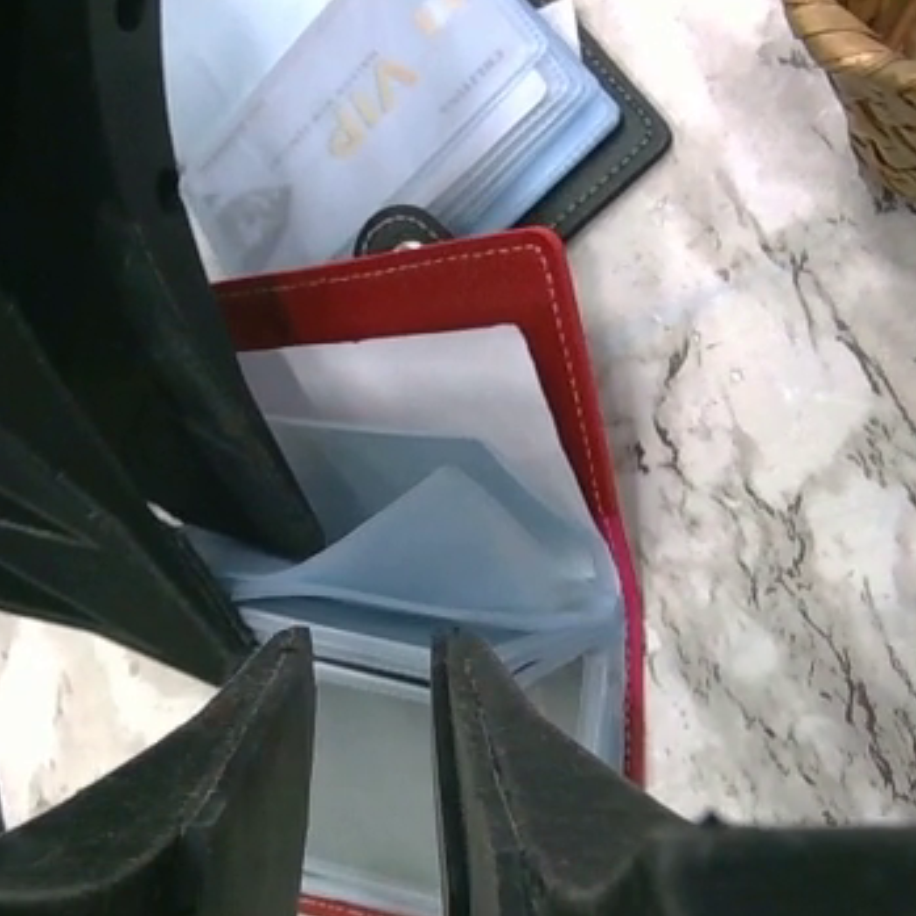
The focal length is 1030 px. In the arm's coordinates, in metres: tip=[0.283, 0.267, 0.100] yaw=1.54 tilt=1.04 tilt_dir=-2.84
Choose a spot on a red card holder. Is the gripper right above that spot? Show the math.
Red card holder: pixel (505, 276)
Where the gripper would land: (523, 641)
Gap right in the picture ≈ 0.001 m
Gap up in the picture ≈ 0.068 m
Picture right, in the arm's axes = (cos(yaw), sin(yaw)) = (cos(1.54), sin(1.54)) = (0.031, 1.000)
Picture up, in the arm's axes = (-sin(yaw), cos(yaw)) = (-1.000, 0.031)
Move = gap right × picture right + gap up × picture up = 0.001 × (0.031, 1.000) + 0.068 × (-1.000, 0.031) = (-0.068, 0.003) m
Target = tip + move = (0.283, 0.267) + (-0.068, 0.003) = (0.215, 0.270) m
Distance to move = √((-0.068)² + 0.003²) = 0.068 m
Lined up (within 0.02 m)? 0.068 ≥ 0.02, so no
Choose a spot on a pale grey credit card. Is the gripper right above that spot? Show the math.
Pale grey credit card: pixel (384, 98)
Where the gripper would land: (523, 641)
Gap right in the picture ≈ -0.038 m
Gap up in the picture ≈ 0.124 m
Picture right, in the arm's axes = (cos(yaw), sin(yaw)) = (cos(1.54), sin(1.54)) = (0.031, 1.000)
Picture up, in the arm's axes = (-sin(yaw), cos(yaw)) = (-1.000, 0.031)
Move = gap right × picture right + gap up × picture up = -0.038 × (0.031, 1.000) + 0.124 × (-1.000, 0.031) = (-0.125, -0.034) m
Target = tip + move = (0.283, 0.267) + (-0.125, -0.034) = (0.158, 0.233) m
Distance to move = √((-0.125)² + (-0.034)²) = 0.130 m
Lined up (within 0.02 m)? 0.130 ≥ 0.02, so no
